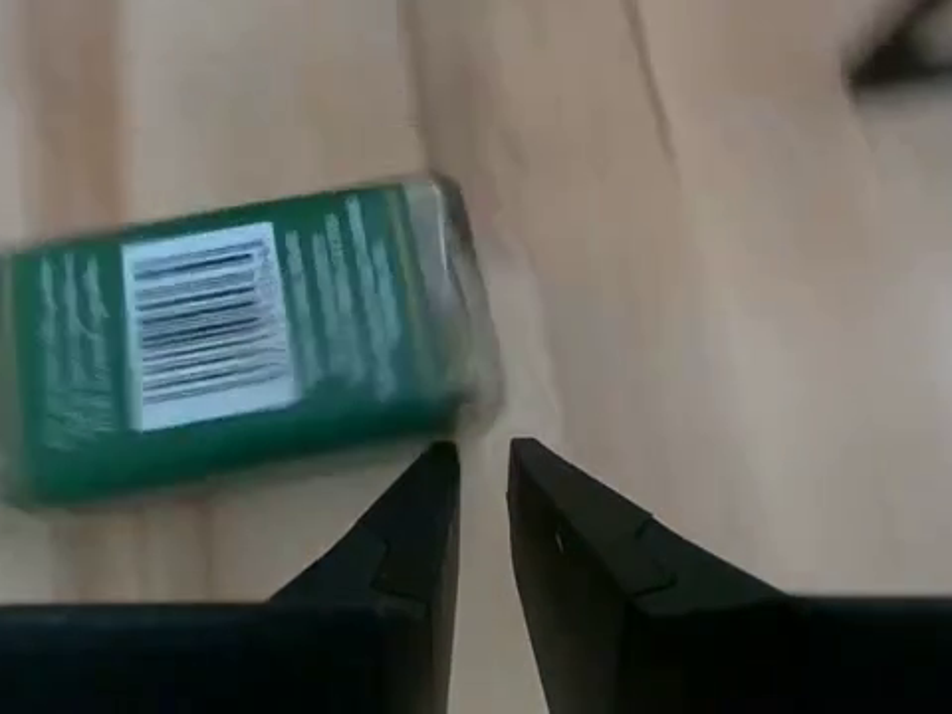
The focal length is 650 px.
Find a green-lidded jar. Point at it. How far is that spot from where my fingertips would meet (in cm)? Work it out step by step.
Where the fingertips would meet: at (486, 468), depth ≈ 10.9 cm
Green-lidded jar: at (125, 359), depth ≈ 9.4 cm
Ahead = object depth - fingertip depth = 9.4 - 10.9 = -1.5 cm
Right of the fingertips ≈ -5.4 cm
Down from the fingertips ≈ -1.8 cm
Straight-line distance = √(ahead² + right² + down²) = √((-1.5)² + (-5.4)² + (-1.8)²) = 5.9 cm
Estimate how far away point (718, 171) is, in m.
0.151
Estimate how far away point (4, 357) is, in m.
0.094
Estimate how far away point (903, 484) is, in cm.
13.4
